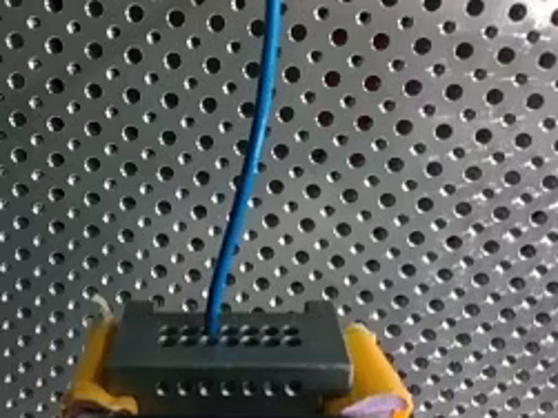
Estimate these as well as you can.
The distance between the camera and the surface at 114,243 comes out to 38 centimeters.
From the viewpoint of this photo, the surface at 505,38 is 34 centimeters away.
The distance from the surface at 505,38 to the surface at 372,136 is 8 centimeters.
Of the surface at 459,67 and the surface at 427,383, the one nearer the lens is the surface at 459,67.
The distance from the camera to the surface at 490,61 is 34 centimeters.
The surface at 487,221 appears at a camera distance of 37 centimeters.
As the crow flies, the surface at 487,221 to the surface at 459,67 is 9 centimeters.
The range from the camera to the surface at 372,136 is 35 centimeters.
